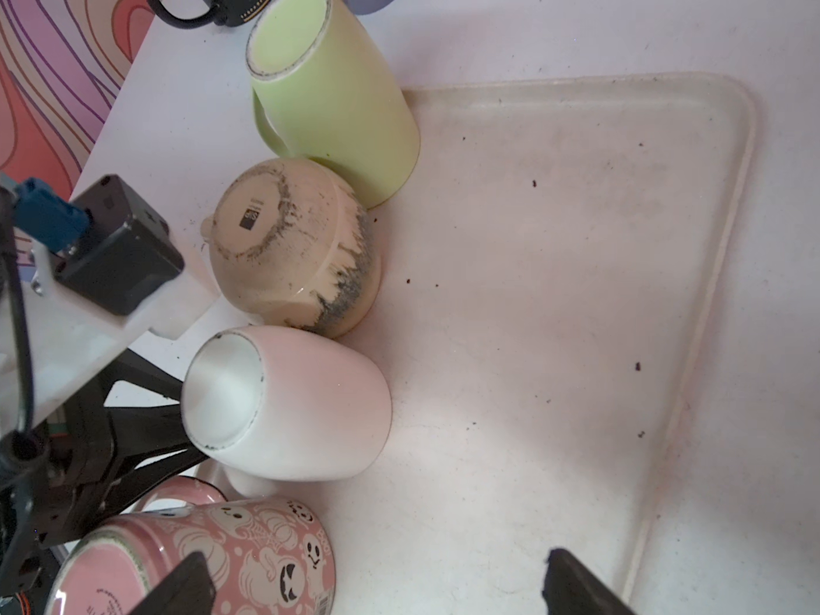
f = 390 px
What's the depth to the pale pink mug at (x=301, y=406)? 185 mm
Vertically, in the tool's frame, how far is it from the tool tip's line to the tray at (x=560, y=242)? 37 mm up
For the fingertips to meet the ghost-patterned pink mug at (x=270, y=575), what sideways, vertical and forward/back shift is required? 48 mm left; 93 mm down; 65 mm forward
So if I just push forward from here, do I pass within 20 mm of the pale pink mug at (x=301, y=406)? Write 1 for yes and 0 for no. 0
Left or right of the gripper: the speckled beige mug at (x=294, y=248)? left
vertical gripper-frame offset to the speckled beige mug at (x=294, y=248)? 39 mm up
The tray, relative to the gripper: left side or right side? right
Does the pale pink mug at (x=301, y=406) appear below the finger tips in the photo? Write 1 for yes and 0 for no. 0
